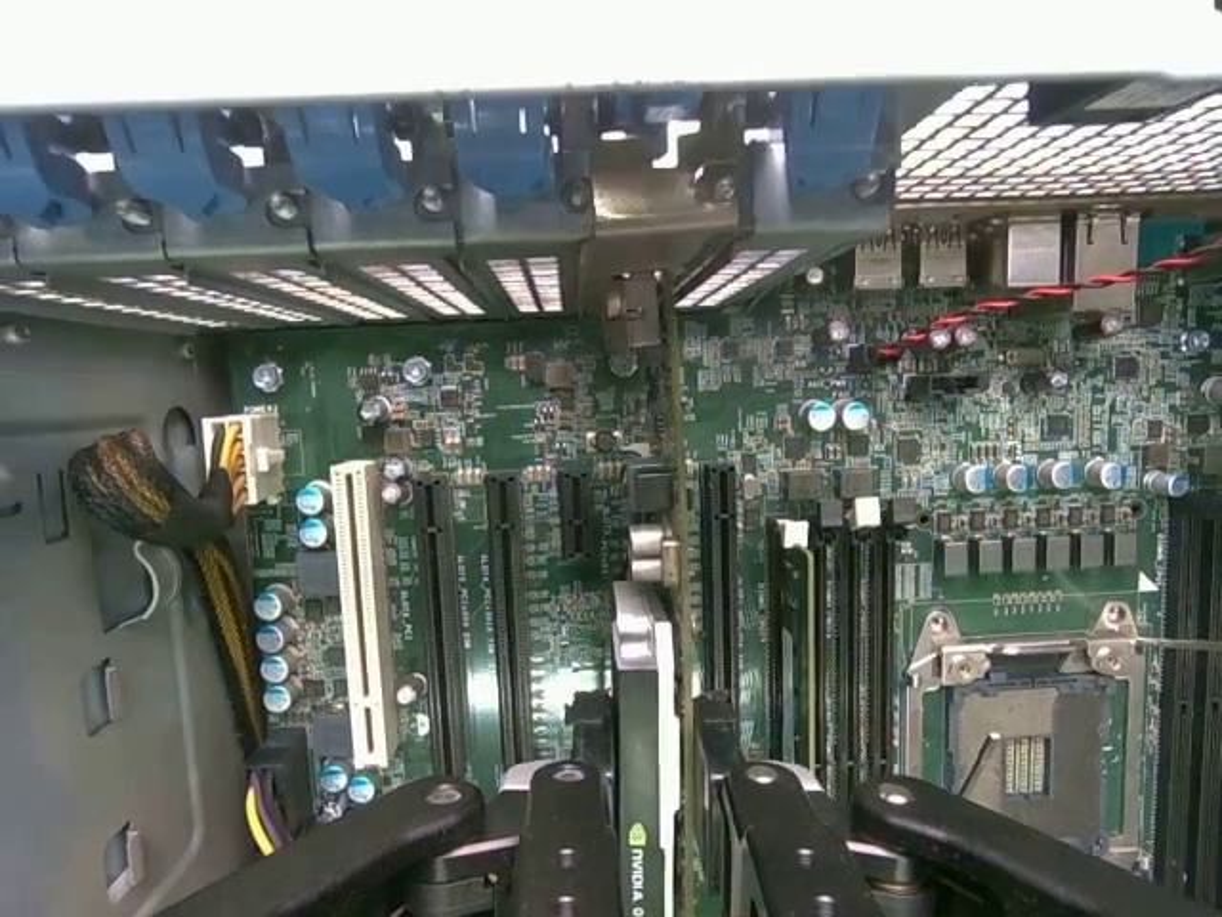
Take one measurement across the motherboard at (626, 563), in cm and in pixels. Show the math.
Physical span ≈ 28.1 cm
Endpoints: (251, 557), (1175, 574)
Span in pixels = sqrt((1175 - 251)^2 + (574 - 557)^2) = 924 px
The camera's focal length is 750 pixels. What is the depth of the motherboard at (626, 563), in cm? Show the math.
Distance = focal length * physical span / span in pixels = 750 * 28.1 / 924 = 22.8 cm
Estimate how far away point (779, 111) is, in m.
0.100
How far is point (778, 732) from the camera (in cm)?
23.0
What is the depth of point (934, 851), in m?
0.092
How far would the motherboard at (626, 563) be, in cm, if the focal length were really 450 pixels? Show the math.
Distance = focal length * physical span / span in pixels = 450 * 28.1 / 924 = 13.7 cm
